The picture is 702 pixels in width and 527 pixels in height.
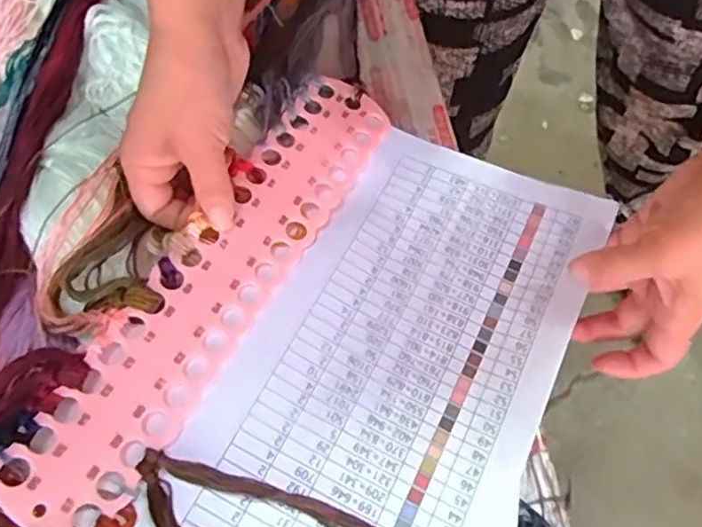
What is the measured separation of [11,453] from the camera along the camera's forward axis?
28.9cm

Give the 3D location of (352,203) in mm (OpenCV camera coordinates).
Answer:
(1, -36, 392)

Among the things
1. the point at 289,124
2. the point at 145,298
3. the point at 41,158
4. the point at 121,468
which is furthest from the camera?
the point at 289,124

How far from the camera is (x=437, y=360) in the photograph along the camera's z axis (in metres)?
0.349

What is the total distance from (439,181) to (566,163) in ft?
2.639

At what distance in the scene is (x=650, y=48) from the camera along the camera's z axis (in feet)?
1.964

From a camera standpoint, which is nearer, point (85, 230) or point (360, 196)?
point (85, 230)

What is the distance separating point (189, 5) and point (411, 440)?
23.2cm

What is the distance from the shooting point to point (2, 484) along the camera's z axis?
28.3cm

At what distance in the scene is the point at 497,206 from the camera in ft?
1.288

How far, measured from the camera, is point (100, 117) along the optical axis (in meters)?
0.375

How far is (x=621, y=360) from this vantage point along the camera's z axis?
0.364 metres

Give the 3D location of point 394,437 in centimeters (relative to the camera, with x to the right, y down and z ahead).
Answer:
(2.2, 8.6, 32.8)

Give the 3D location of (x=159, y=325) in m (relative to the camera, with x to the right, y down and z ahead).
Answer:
(-0.095, 0.031, 0.329)

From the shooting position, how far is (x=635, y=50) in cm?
61.2

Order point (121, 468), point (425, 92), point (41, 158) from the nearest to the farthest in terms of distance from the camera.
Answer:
point (121, 468), point (41, 158), point (425, 92)

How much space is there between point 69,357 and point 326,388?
0.404 ft

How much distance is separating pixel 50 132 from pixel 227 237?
11.7 centimetres

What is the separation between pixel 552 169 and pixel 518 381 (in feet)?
2.837

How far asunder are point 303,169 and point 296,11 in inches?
6.35

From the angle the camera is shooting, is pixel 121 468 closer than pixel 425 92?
Yes

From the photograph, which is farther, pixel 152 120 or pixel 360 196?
pixel 360 196

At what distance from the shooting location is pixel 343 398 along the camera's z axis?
13.19 inches
